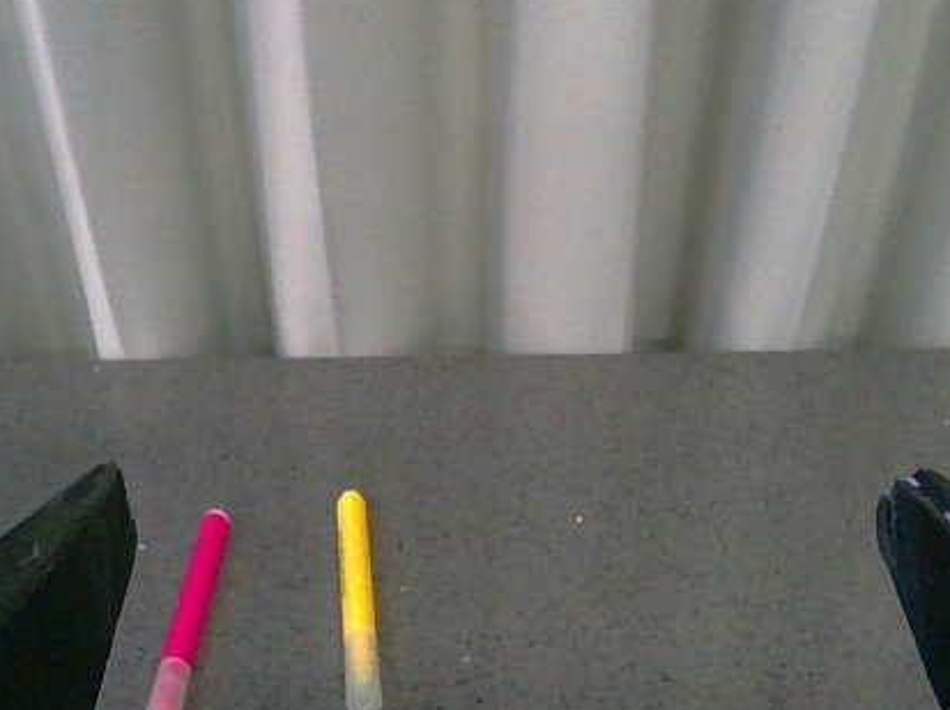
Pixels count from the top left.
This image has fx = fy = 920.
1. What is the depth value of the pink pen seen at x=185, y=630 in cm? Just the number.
43
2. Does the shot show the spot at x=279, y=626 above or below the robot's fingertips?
below
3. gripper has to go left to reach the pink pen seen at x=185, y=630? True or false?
true
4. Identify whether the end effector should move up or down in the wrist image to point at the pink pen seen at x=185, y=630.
down
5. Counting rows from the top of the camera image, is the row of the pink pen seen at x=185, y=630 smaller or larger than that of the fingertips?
larger
